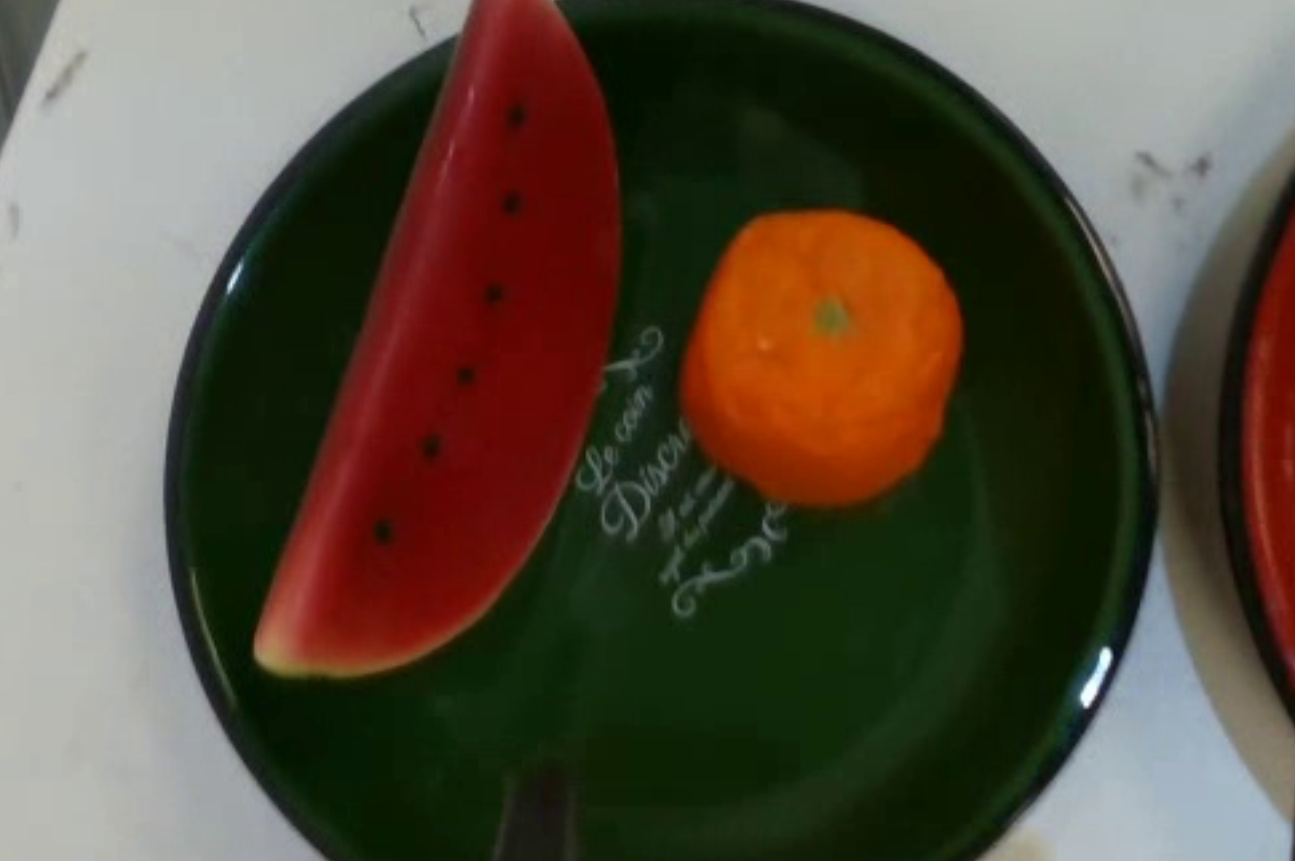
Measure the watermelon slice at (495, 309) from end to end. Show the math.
Real span ≈ 14.0 cm
Edges: (371, 675), (584, 52)
Span in the image = √((584 − 371)² + (675 − 52)²) = 658 px
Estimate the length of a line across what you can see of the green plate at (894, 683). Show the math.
Real span ≈ 18.0 cm
Edges: (581, 755), (801, 3)
Span in the image = √((801 − 581)² + (755 − 3)²) = 784 px
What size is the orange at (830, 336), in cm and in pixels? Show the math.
Real span ≈ 6.8 cm
Edges: (778, 504), (867, 218)
Span in the image = √((867 − 778)² + (504 − 218)²) = 300 px
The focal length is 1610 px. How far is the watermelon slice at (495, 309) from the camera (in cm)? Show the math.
Depth = focal length × real span / span in the image = 1610 × 14.0 / 658 = 34.3 cm
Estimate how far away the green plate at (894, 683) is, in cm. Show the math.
Depth = focal length × real span / span in the image = 1610 × 18.0 / 784 = 37.0 cm
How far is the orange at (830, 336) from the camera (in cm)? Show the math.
Depth = focal length × real span / span in the image = 1610 × 6.8 / 300 = 36.5 cm
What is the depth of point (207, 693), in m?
0.372
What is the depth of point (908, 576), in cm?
37.4
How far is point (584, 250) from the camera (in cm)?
36.4
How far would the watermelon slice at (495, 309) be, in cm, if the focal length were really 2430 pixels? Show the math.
Depth = focal length × real span / span in the image = 2430 × 14.0 / 658 = 51.7 cm
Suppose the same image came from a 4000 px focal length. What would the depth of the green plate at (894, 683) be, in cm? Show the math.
Depth = focal length × real span / span in the image = 4000 × 18.0 / 784 = 91.8 cm
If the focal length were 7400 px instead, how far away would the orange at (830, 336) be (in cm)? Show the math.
Depth = focal length × real span / span in the image = 7400 × 6.8 / 300 = 167.7 cm
